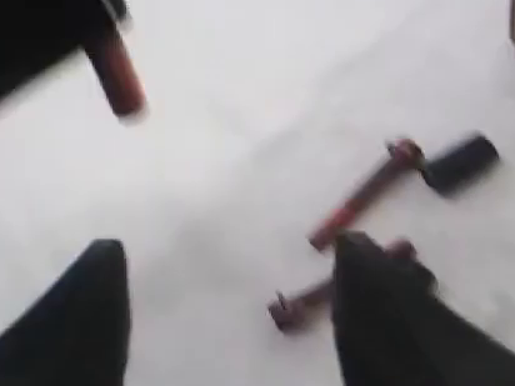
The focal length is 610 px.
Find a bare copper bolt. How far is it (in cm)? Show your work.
Position in the image: (404, 160)
Edge pixels: (309, 239), (416, 145)
Size in pixels = sqrt((416 - 309)**2 + (239 - 145)**2) = 142 px
Actual size ~ 7.2 cm
Distance = focal length * actual size / size in pixels = 610 * 7.2 / 142 = 30.9 cm
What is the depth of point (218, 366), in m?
0.290
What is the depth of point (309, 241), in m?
0.312
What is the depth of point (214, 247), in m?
0.326
